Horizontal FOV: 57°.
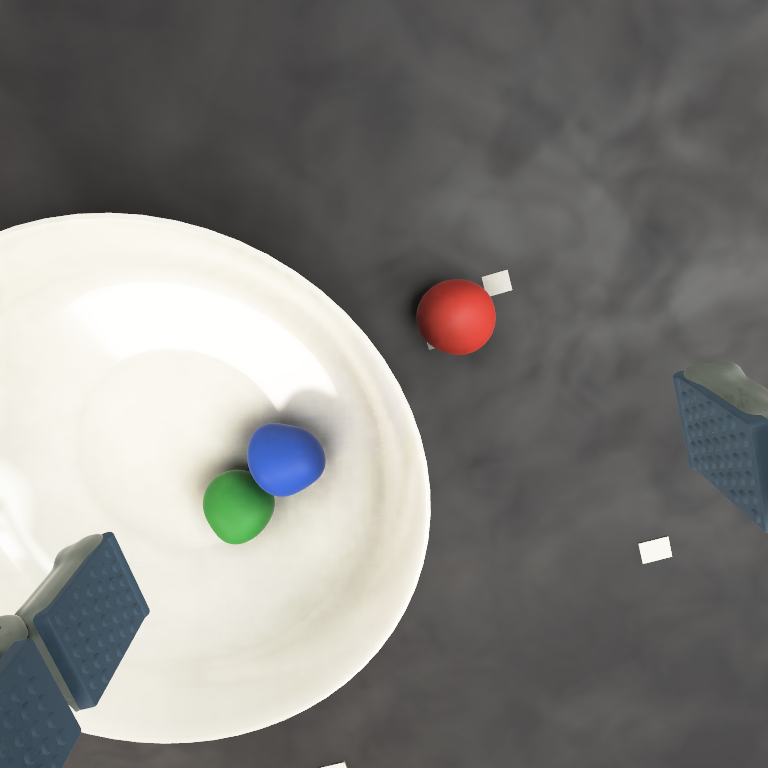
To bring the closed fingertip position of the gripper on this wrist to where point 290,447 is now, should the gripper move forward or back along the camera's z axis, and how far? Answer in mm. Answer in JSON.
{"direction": "forward", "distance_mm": 78}

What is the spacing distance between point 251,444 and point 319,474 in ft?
0.088

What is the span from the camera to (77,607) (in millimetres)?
149

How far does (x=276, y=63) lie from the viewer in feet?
0.783

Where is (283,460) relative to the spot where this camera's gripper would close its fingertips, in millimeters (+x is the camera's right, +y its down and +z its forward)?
(-39, -1, 77)

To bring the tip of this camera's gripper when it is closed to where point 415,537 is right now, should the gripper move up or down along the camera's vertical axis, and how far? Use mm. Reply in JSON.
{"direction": "down", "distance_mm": 24}

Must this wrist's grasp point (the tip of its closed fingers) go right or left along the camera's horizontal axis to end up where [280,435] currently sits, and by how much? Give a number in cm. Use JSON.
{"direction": "left", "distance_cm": 4.0}

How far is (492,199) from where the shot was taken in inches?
9.93

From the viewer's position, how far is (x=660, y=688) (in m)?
0.317

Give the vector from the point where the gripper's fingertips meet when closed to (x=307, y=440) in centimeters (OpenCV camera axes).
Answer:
(-3.1, -0.7, 8.2)

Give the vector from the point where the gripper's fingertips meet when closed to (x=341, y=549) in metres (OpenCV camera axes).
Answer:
(-0.020, 0.037, 0.104)

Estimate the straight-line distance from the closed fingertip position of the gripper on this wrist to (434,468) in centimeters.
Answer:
11.6

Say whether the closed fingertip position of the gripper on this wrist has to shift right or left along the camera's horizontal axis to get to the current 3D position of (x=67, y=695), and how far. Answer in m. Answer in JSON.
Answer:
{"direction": "left", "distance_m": 0.070}

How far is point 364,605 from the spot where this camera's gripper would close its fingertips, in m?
0.103

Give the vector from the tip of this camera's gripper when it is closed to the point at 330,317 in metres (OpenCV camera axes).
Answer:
(-0.020, -0.048, 0.047)

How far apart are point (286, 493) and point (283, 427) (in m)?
0.024

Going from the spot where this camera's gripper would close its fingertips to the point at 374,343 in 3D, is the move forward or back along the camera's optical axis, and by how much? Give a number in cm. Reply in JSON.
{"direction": "forward", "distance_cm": 9.8}

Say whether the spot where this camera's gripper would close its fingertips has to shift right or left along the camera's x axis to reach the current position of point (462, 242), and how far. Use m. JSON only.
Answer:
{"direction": "right", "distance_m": 0.026}

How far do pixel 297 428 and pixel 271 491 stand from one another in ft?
0.080

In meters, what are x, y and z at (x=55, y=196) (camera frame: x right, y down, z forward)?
(-0.118, -0.067, 0.252)
